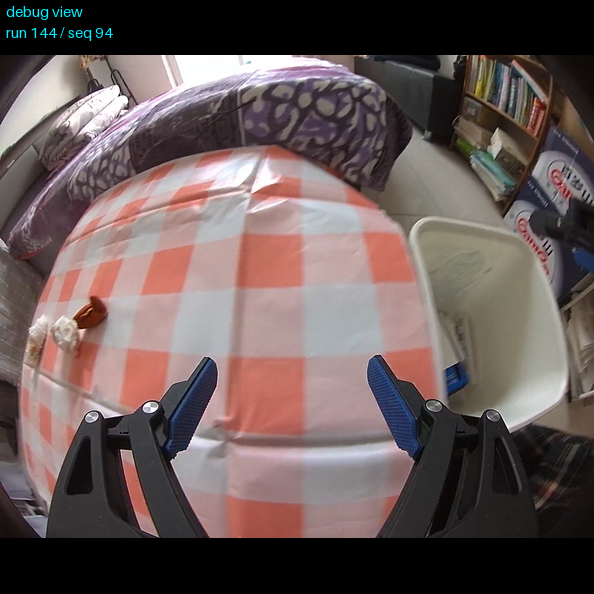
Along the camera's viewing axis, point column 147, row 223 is 238 mm out.
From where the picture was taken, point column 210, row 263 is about 199 mm away.
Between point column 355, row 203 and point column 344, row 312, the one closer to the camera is point column 344, row 312.
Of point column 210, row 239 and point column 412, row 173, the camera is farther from point column 412, row 173.
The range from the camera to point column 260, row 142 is 334 mm.
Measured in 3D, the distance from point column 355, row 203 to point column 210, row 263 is 176 mm.
